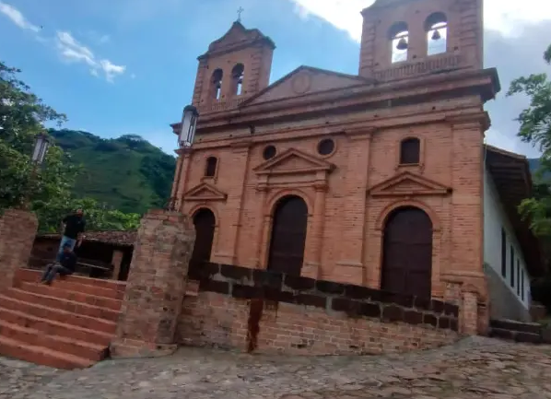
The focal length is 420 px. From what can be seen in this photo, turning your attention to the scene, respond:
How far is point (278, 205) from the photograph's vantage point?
1505cm

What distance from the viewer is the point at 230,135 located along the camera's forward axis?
54.9 ft

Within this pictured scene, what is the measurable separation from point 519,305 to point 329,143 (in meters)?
10.8

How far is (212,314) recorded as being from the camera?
7.14 m

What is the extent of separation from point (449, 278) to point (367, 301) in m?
4.50

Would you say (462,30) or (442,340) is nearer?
(442,340)

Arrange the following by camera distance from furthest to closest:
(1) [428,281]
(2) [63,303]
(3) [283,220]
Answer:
(3) [283,220], (1) [428,281], (2) [63,303]

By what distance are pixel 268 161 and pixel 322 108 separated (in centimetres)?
265

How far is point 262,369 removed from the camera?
604 centimetres

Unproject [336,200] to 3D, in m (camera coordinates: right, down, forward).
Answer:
(1.95, 0.02, 13.83)

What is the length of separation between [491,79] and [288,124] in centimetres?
653

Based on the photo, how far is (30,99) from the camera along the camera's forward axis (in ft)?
57.3

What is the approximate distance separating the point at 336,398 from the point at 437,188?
8.85 metres

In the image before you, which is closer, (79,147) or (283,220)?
(283,220)

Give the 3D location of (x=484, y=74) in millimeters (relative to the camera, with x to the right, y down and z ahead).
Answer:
(5880, -3558, 12319)

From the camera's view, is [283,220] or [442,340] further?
[283,220]

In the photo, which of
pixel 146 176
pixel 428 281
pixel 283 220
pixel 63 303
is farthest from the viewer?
pixel 146 176

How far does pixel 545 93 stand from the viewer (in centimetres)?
1104

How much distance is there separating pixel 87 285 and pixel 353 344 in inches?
213

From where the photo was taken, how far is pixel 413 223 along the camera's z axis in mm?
12646

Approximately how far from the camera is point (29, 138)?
55.2ft

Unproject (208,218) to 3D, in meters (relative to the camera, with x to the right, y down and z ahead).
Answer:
(-2.61, 0.74, 16.33)

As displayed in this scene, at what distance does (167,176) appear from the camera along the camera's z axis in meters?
61.0
